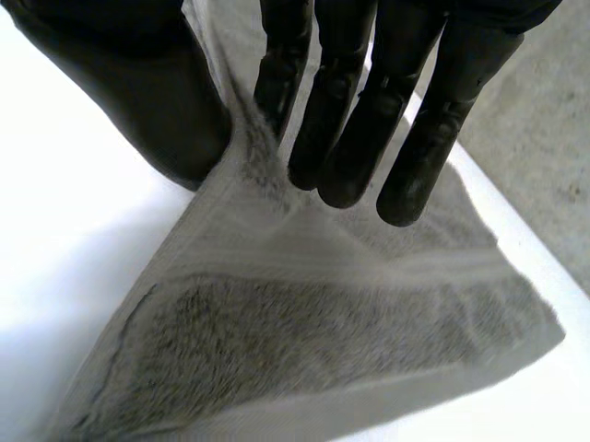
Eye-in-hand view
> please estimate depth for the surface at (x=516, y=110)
21.9 inches
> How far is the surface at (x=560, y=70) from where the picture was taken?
20.3 inches
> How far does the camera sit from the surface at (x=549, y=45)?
20.6 inches
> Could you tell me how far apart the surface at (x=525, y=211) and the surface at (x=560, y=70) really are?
8.1 inches
